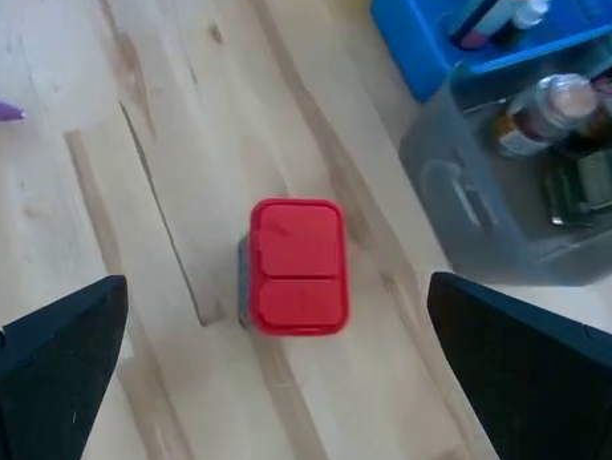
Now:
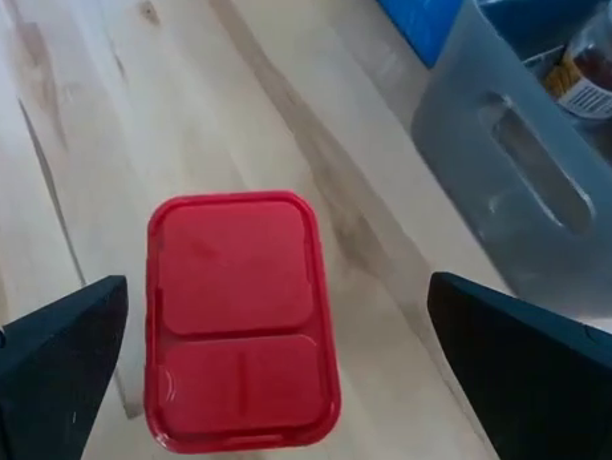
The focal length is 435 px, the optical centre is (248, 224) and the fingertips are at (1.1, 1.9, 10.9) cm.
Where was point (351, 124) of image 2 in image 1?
[357, 139]
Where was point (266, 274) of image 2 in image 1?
[316, 248]
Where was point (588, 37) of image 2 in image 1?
[522, 104]
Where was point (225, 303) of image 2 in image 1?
[294, 261]
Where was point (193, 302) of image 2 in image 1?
[277, 259]
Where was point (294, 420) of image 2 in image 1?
[327, 321]
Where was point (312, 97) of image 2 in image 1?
[332, 115]
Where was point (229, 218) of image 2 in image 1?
[299, 215]
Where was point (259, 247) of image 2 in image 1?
[314, 233]
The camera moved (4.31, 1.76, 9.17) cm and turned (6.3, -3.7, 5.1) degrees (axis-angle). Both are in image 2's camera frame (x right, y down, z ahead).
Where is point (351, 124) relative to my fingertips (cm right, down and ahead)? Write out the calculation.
In image 1: (357, 139)
Lens distortion: small
With the camera's turn undone = (357, 139) rotated by (-6.3, 3.7, -5.1) degrees = (379, 176)
Disparity in y = 176 − 124 = 52 px
Pixels from centre = 176 − 224 = -48 px
Depth = (focal length × move down − pixels from centre × move ahead) / disparity = (435 × 1.76 − (-48) × 9.17) / 52 = (765.6 − (-440.16)) / 52 = 1205.76 / 52 = 23.2 cm
Right of the camera = (x − centre x) × depth / focal length = (351 − 248) × 23.2 / 435 = 5.5 cm
Down from the camera = (y − centre y) × depth / focal length = (124 − 224) × 23.2 / 435 = -5.3 cm
From the fingertips = (right, down, depth) − fingertips = (5.5, -5.3, 23.2) − (1.1, 1.9, 10.9) = (4.4, -7.2, 12.3) cm
Between the fingers? no
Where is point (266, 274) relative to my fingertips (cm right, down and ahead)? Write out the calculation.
In image 1: (316, 248)
Lens distortion: small
With the camera's turn undone = (316, 248) rotated by (-6.3, 3.7, -5.1) degrees = (350, 289)
Disparity in x = 350 − 266 = 84 px
Pixels from centre = 350 − 248 = 102 px
Depth = (focal length × move right − pixels from centre × move ahead) / disparity = (435 × 4.31 − 102 × 9.17) / 84 = (1874.85 − 935.34) / 84 = 939.51 / 84 = 11.2 cm
Right of the camera = (x − centre x) × depth / focal length = (266 − 248) × 11.2 / 435 = 0.5 cm
Down from the camera = (y − centre y) × depth / focal length = (274 − 224) × 11.2 / 435 = 1.3 cm
From the fingertips = (right, down, depth) − fingertips = (0.5, 1.3, 11.2) − (1.1, 1.9, 10.9) = (-0.6, -0.6, 0.3) cm
Between the fingers? yes
